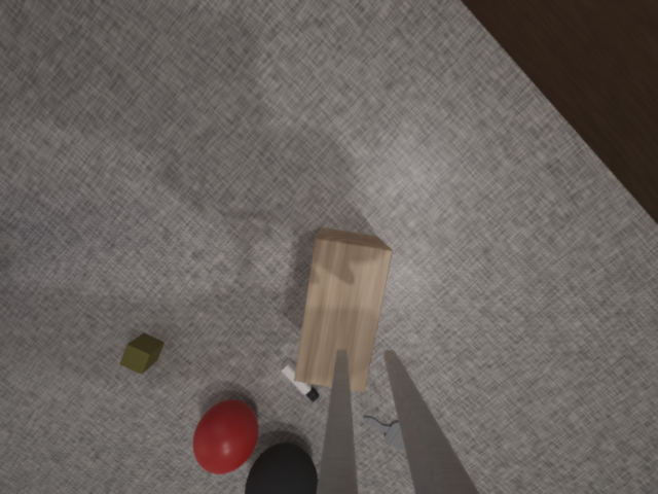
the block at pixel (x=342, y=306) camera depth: 0.186m.
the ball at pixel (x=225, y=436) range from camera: 0.234m.
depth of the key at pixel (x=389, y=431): 0.279m.
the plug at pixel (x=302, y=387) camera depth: 0.264m.
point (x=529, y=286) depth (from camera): 0.254m.
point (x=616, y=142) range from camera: 0.546m.
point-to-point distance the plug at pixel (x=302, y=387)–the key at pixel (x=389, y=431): 0.100m.
